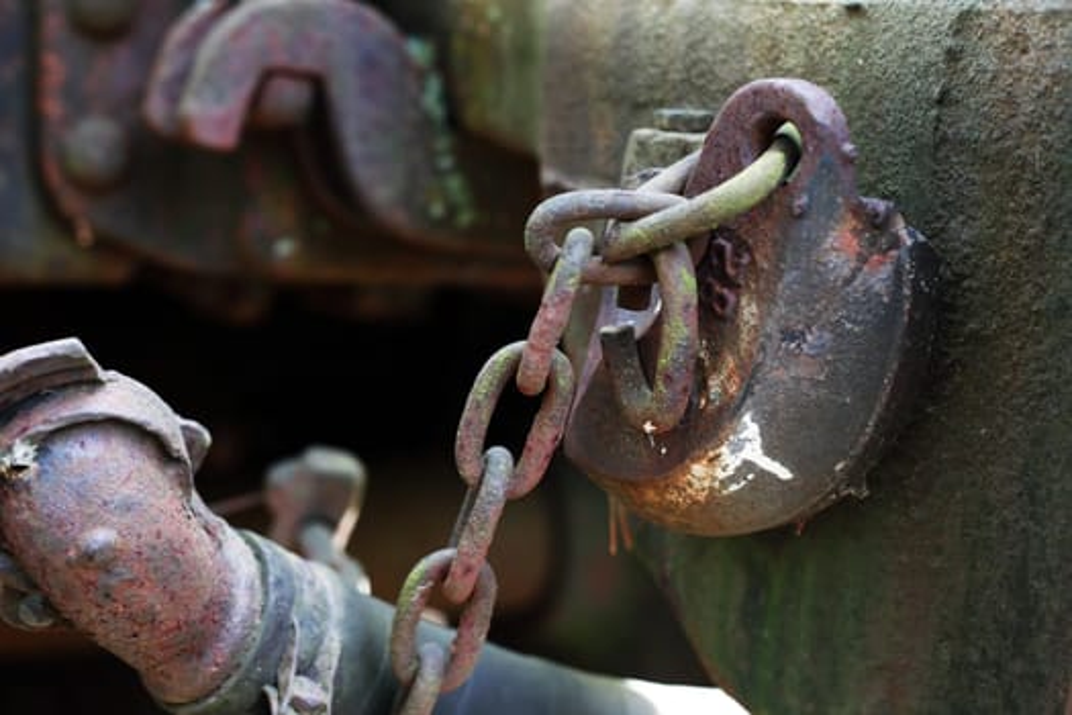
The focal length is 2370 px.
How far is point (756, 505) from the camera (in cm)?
74.6
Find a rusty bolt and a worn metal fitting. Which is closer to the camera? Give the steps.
Rusty bolt: at (94, 154), depth ≈ 116.4 cm
Worn metal fitting: at (766, 329), depth ≈ 72.9 cm
Compare the depths: 72.9 < 116.4
Closer to the camera: worn metal fitting
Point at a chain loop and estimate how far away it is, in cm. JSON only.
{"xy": [670, 350], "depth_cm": 70.9}
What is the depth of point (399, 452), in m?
1.579
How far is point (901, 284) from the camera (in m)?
0.714
